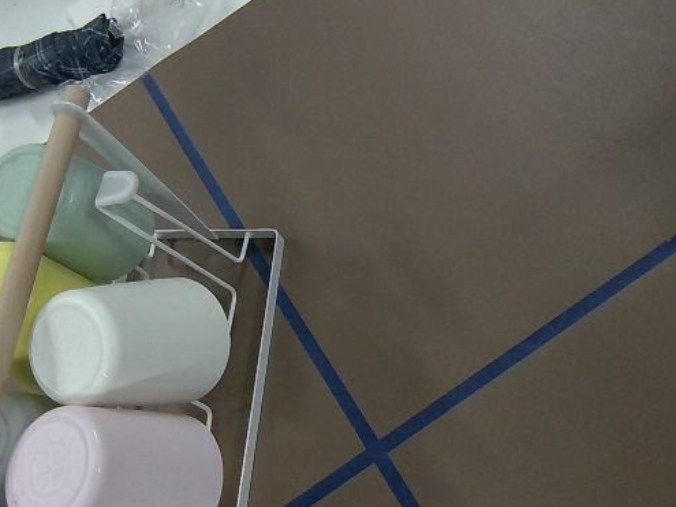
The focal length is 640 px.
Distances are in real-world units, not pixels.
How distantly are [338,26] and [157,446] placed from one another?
0.387 meters

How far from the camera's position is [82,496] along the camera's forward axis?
0.273 meters

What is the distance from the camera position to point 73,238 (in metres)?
0.361

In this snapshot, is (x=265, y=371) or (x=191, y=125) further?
(x=191, y=125)

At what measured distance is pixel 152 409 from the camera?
1.147 feet

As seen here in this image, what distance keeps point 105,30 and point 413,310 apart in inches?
19.90

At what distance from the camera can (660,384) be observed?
0.377 metres

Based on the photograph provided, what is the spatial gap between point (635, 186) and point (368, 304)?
199mm

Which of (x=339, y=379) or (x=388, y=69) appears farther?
(x=388, y=69)

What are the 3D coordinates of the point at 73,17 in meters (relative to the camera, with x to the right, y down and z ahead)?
(-0.330, -0.294, 0.814)

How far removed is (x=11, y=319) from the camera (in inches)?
12.16

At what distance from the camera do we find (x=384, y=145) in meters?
0.494

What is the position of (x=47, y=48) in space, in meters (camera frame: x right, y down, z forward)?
(-0.327, -0.230, 0.734)

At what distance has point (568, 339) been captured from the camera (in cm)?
40.1

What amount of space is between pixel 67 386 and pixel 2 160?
13.8 centimetres

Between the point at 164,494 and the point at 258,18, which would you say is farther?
the point at 258,18

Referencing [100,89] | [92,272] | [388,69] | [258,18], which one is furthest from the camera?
[100,89]

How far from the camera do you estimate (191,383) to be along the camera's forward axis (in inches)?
13.72

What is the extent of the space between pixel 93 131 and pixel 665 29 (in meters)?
0.405

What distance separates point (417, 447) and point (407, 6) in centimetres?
35.9

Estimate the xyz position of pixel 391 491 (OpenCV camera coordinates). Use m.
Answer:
(0.034, 0.150, 0.393)

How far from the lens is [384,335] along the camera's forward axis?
17.10 inches

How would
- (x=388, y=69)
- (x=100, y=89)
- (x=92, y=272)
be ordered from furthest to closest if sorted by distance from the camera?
(x=100, y=89)
(x=388, y=69)
(x=92, y=272)
